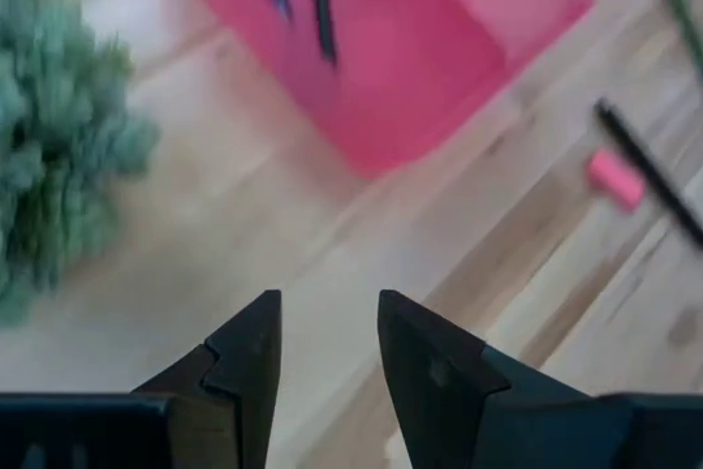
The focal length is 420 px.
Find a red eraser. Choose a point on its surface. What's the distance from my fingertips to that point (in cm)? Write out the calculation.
Where the fingertips would meet: pixel (337, 312), depth ≈ 11.0 cm
Red eraser: pixel (615, 176), depth ≈ 31.8 cm
Forward = object depth - fingertip depth = 31.8 - 11.0 = 20.8 cm
Right of the fingertips ≈ 23.1 cm
Down from the fingertips ≈ -6.6 cm
Distance = √(forward² + right² + down²) = √(20.8² + 23.1² + (-6.6)²) = 31.8 cm
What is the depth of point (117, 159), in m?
0.159
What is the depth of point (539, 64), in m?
0.334
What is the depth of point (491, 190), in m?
0.302
